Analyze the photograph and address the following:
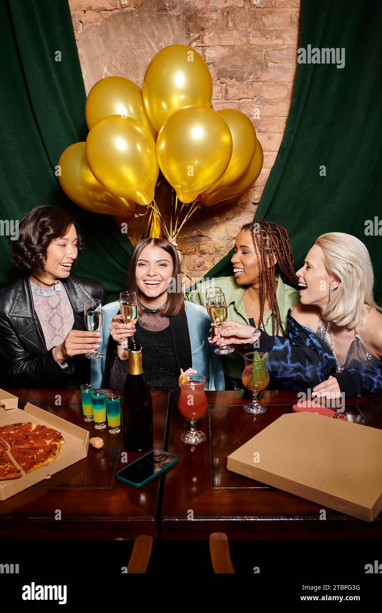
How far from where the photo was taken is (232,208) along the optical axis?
3.04 m

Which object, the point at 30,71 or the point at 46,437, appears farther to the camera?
the point at 30,71

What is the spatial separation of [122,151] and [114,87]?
510mm

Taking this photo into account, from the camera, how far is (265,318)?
2547 mm

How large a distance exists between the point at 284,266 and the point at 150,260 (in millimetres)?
835

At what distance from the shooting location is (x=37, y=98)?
8.94 feet

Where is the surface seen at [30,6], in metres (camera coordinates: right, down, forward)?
(-0.91, -1.70, 2.62)

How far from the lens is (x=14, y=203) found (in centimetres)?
287

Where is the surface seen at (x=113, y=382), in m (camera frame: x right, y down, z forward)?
(-0.36, 0.36, 2.15)

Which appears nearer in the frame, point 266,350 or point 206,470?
point 206,470

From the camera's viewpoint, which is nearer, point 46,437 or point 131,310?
point 46,437

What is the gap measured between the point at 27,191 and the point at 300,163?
66.6 inches

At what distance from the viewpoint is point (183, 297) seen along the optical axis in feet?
7.75

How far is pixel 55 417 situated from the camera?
1.47m

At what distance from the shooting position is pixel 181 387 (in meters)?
1.46

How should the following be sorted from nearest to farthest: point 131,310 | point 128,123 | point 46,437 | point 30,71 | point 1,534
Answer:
point 1,534
point 46,437
point 131,310
point 128,123
point 30,71

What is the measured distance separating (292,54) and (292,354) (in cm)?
196

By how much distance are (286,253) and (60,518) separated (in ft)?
6.29

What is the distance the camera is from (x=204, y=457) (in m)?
1.33

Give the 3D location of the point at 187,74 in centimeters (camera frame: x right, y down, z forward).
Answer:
(-2, -112, 223)

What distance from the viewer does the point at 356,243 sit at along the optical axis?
2.08 m

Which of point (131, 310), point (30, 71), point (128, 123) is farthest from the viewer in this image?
point (30, 71)

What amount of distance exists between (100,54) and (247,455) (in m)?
2.63
